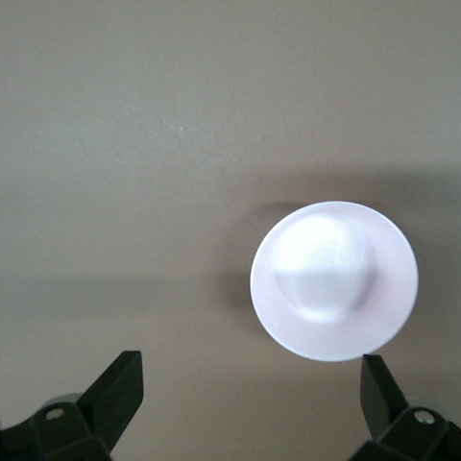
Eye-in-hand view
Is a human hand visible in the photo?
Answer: No, it is not.
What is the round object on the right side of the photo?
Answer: A pale bowl
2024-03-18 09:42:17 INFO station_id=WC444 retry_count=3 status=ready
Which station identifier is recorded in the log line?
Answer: The recorded station identifier is WC444.
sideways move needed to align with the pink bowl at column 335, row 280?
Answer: Right by 6.0cm.
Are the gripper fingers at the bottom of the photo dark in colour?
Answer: Yes, the gripper fingers are dark in colour.
